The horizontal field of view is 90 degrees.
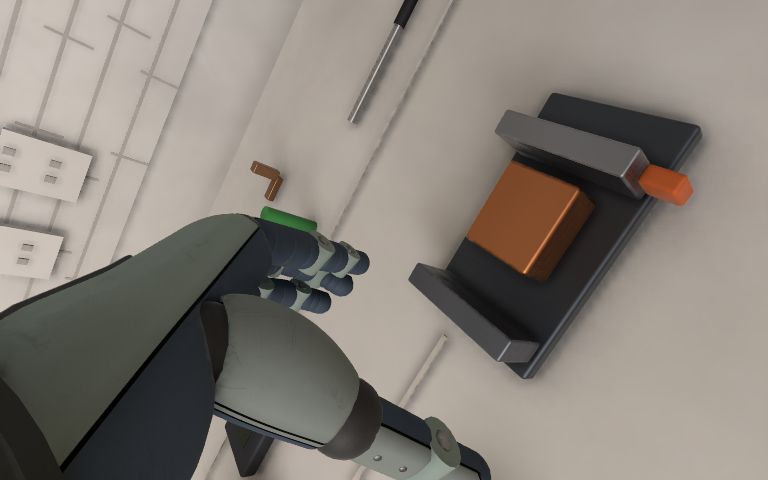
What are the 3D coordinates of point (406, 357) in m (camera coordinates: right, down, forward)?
(0.018, 0.094, 0.305)

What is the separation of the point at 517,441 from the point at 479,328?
0.265 ft

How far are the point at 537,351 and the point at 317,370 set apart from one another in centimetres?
18.0

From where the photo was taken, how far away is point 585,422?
0.210 meters

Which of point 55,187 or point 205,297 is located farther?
point 55,187

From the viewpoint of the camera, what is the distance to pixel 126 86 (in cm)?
93.0

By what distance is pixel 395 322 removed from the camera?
32.2cm

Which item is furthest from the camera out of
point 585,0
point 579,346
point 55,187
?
point 55,187

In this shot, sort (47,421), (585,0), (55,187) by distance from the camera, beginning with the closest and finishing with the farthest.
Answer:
1. (47,421)
2. (585,0)
3. (55,187)

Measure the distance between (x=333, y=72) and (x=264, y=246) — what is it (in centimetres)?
43.9

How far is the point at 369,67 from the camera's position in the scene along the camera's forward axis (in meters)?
0.434

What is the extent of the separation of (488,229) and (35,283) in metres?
1.272

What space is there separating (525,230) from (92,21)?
1069mm

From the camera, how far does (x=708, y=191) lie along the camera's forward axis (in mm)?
195

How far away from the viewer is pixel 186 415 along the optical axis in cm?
6.2

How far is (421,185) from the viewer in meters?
0.336

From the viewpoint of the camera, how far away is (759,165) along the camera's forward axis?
0.184 metres

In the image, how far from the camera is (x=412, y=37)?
0.392m

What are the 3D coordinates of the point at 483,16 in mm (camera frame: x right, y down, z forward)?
(86, -192, 330)

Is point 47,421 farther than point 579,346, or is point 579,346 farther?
point 579,346

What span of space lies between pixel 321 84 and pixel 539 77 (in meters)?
0.310

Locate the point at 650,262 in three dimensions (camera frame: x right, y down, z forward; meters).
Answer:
(0.143, 0.012, 0.206)

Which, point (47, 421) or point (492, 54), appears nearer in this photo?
point (47, 421)
